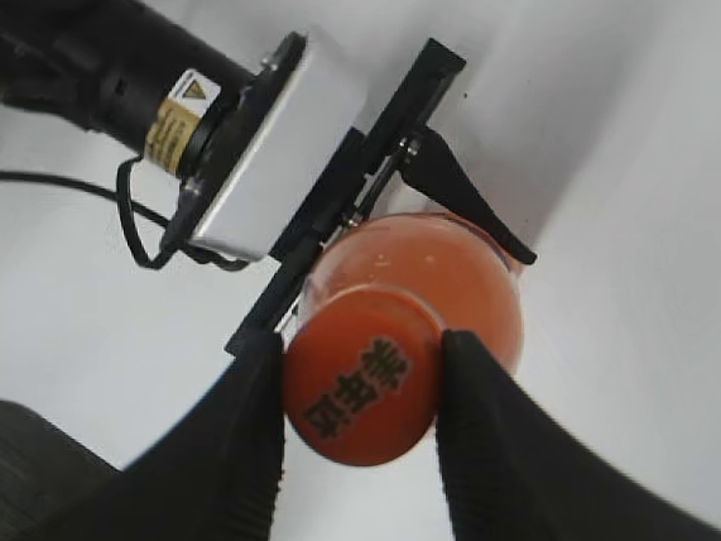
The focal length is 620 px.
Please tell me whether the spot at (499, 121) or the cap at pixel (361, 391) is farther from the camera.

The spot at (499, 121).

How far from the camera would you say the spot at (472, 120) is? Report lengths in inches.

14.8 in.

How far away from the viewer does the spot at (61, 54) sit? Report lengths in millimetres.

266 mm.

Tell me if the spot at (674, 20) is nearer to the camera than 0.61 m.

Yes.

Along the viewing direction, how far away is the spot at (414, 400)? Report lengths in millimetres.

114 mm.

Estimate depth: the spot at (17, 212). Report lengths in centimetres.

44.3 cm.

